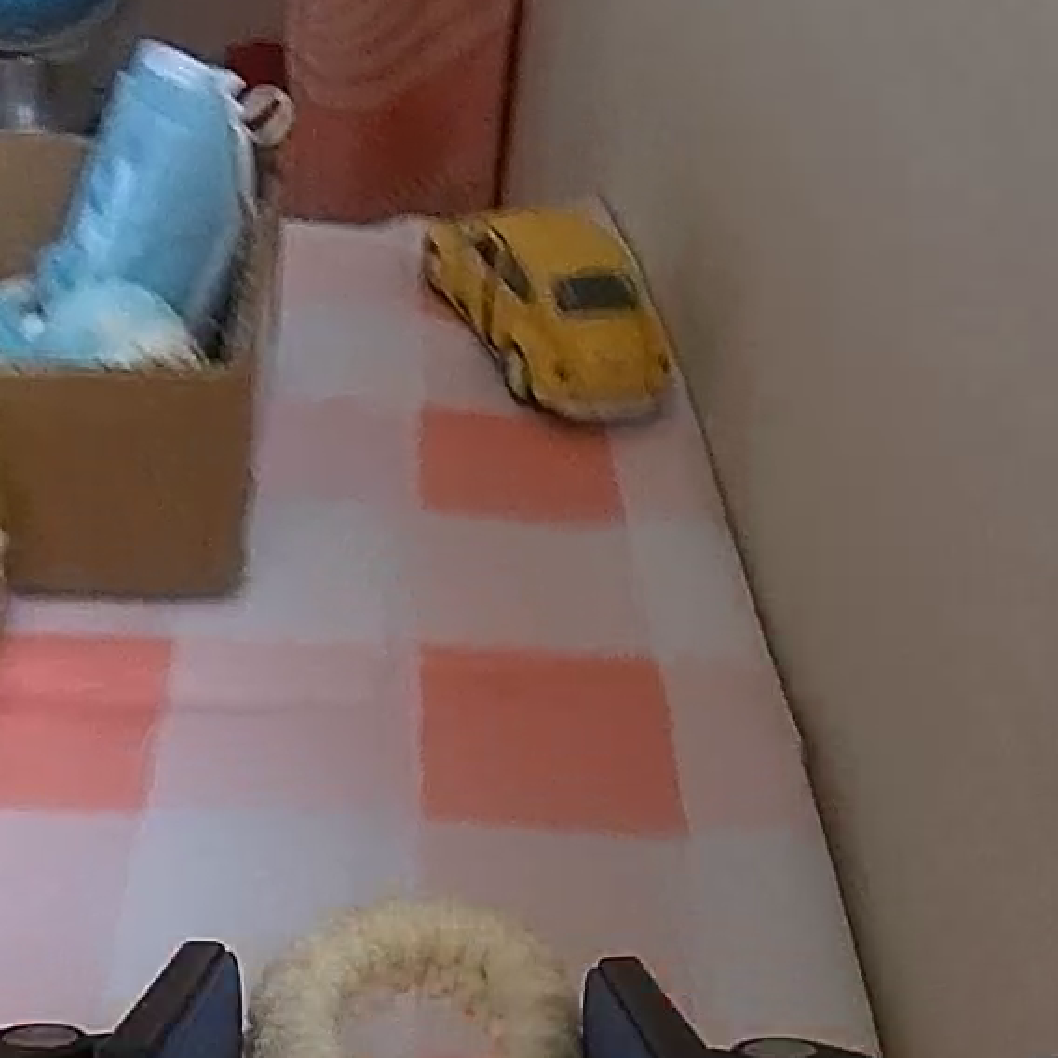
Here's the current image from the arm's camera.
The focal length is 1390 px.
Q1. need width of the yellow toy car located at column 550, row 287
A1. 5.2 centimetres

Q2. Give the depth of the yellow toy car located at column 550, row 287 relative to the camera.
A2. 39.7 centimetres

